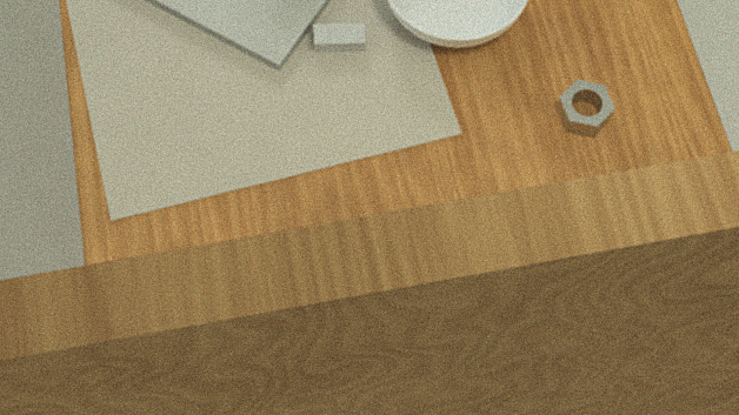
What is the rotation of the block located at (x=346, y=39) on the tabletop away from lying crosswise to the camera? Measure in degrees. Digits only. 2
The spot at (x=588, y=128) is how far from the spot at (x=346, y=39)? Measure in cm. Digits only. 20.9
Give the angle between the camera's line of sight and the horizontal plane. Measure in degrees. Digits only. 66
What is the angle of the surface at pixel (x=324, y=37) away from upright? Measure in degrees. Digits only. 89
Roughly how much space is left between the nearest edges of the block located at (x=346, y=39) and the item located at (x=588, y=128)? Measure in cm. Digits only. 16.3
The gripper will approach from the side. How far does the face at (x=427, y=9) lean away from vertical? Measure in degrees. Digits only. 90
